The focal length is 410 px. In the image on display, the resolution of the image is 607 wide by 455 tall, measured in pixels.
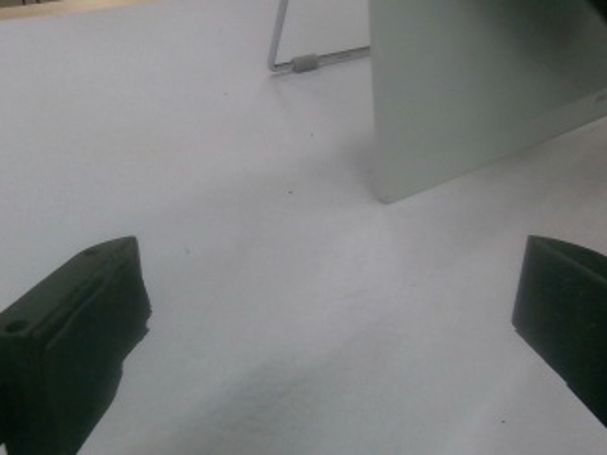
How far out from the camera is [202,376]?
5.54 inches

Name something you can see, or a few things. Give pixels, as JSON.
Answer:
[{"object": "wire prop", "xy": [293, 63]}]

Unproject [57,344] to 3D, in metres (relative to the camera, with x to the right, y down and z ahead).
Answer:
(-0.037, 0.017, 0.060)

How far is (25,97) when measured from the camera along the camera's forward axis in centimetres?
25.4

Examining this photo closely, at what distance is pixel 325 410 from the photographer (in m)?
0.137

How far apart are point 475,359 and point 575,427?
36 millimetres

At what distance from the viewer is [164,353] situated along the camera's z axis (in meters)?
0.145

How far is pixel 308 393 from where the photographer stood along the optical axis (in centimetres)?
14.0

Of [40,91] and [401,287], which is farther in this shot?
[40,91]

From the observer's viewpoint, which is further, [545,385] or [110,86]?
[110,86]

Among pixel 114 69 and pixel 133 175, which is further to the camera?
pixel 114 69

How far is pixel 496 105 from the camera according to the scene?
0.729 feet

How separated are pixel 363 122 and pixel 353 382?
169 millimetres

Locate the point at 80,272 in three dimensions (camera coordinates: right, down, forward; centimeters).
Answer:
(-4.1, 0.8, 7.3)

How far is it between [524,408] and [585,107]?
214mm

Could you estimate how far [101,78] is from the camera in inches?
10.88

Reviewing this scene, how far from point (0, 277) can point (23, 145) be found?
9.5 centimetres

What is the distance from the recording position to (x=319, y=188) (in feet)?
0.702
